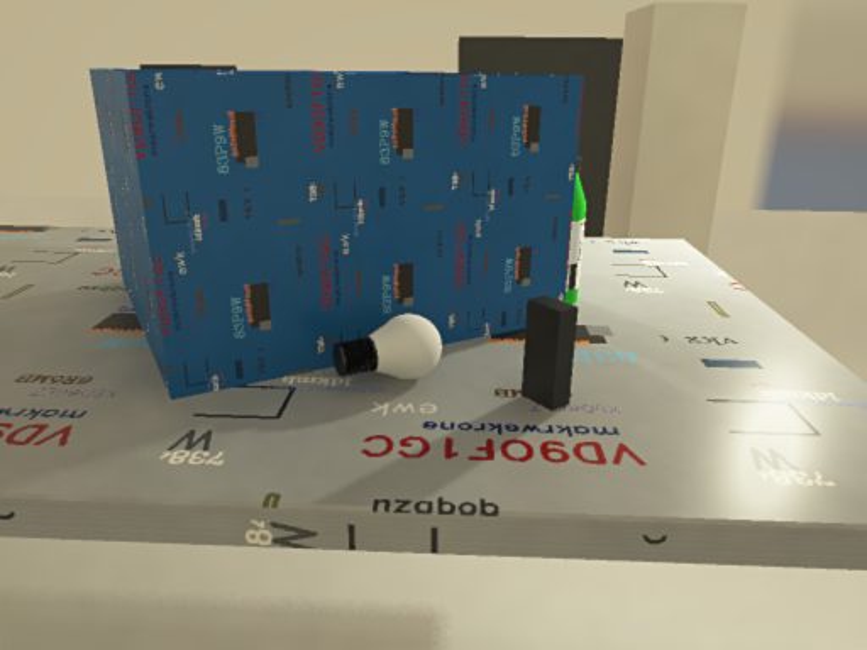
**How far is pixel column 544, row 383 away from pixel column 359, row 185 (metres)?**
Roughly 0.20 meters

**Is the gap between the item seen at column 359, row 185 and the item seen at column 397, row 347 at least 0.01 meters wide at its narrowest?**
Yes

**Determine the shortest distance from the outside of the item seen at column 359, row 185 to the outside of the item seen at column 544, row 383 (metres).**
Roughly 0.11 meters

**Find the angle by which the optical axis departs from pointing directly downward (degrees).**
Roughly 69 deg

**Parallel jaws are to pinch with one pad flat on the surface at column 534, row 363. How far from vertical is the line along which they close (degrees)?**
Roughly 90 deg

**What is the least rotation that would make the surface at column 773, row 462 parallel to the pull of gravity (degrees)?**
Roughly 90 deg

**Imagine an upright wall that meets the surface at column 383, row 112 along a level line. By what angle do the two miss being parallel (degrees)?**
Roughly 0 deg

